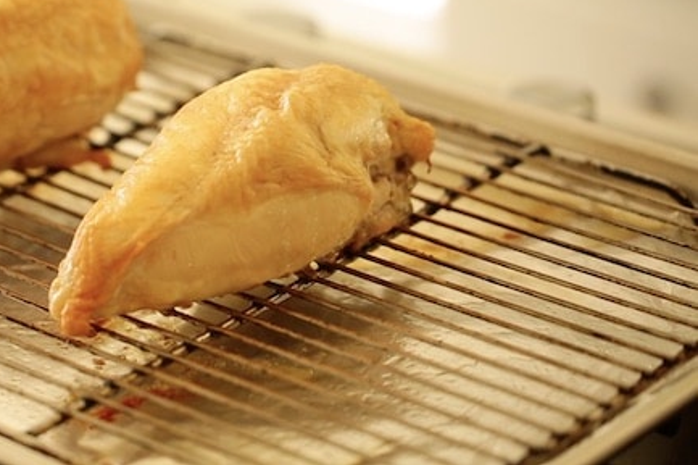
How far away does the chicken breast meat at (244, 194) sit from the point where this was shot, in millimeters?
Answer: 960 mm
